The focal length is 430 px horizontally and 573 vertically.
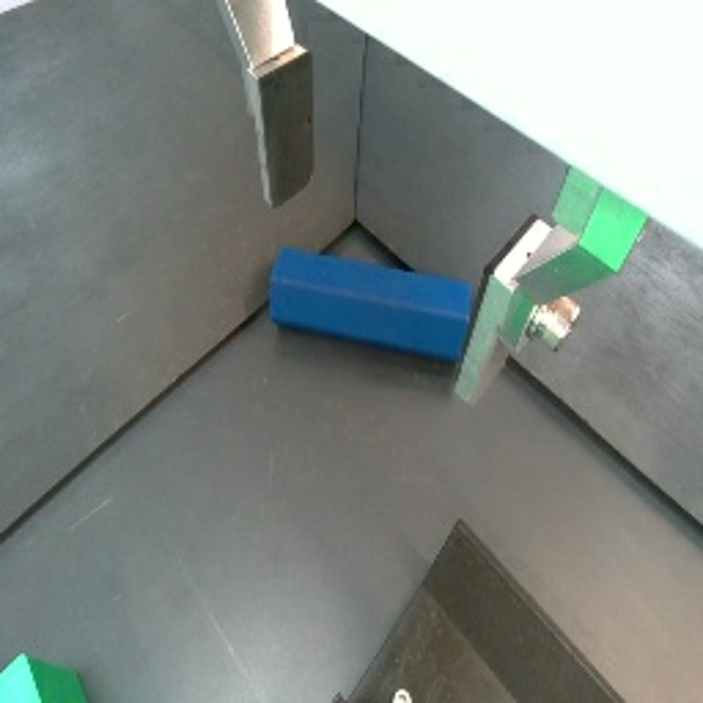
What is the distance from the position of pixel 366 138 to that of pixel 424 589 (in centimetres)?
29.5

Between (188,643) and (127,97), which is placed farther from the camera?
(127,97)

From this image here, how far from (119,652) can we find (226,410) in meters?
0.133

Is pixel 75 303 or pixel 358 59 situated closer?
pixel 75 303

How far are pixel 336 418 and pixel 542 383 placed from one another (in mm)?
157

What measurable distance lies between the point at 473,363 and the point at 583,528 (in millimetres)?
214

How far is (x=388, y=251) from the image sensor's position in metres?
0.400

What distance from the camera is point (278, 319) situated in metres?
0.339

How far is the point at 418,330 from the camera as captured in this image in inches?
12.57

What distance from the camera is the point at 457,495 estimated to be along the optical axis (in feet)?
0.971

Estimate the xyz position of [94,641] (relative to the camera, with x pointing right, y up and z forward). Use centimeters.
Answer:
(-15.0, -13.0, 25.6)

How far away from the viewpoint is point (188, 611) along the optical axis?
264 mm

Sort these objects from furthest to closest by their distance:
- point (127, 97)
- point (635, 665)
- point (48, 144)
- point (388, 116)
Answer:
point (388, 116)
point (127, 97)
point (48, 144)
point (635, 665)

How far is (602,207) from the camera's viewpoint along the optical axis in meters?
0.089

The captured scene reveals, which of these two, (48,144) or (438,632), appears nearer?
(438,632)

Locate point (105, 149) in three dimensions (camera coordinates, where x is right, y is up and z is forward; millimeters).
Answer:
(-166, 107, 298)

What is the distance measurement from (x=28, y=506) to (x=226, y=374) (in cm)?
14.6

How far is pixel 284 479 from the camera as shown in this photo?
30.2 centimetres

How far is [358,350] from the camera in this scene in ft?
1.154

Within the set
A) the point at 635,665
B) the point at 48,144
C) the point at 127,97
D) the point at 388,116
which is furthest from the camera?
the point at 388,116

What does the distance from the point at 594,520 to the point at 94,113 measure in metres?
0.399

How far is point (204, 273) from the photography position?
1.106 feet

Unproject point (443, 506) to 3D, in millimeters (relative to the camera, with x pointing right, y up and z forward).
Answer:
(68, -78, 293)
